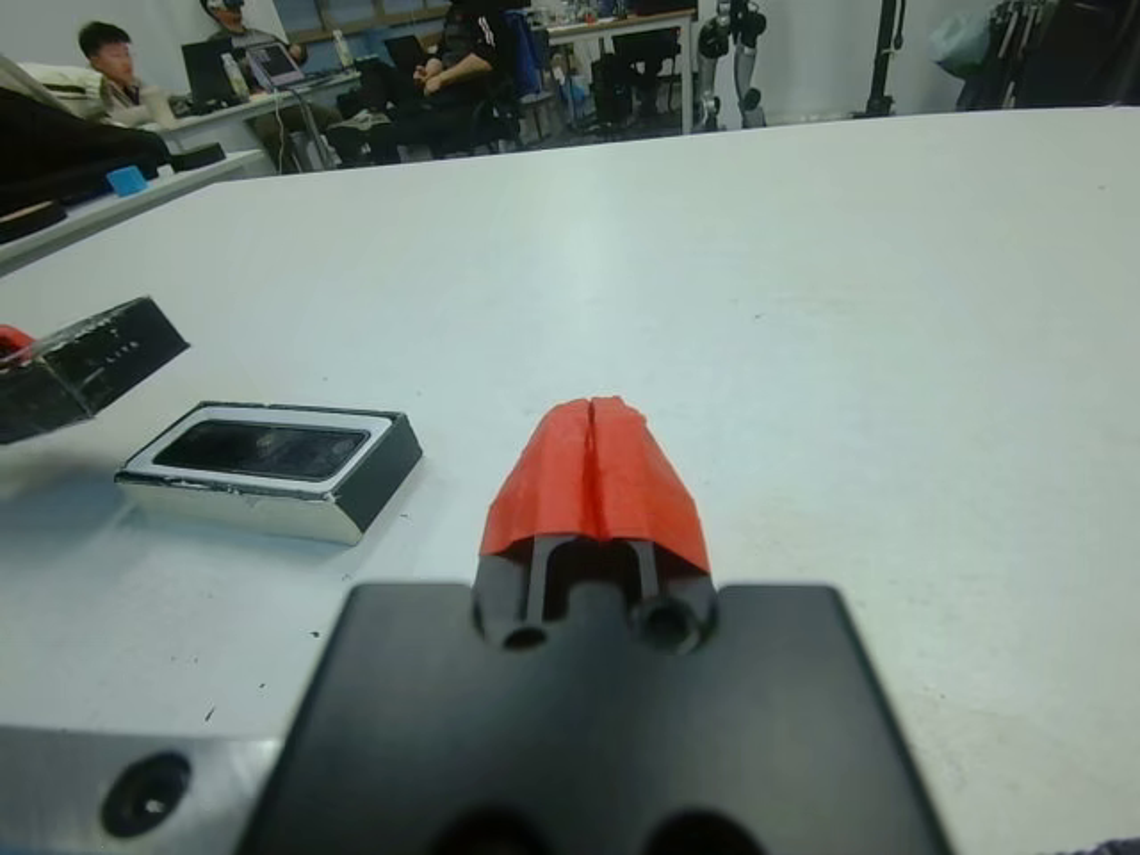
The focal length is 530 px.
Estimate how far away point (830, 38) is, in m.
2.16
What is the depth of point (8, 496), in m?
0.23
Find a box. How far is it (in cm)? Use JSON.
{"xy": [230, 508], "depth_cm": 18.7}
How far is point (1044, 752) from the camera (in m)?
0.10
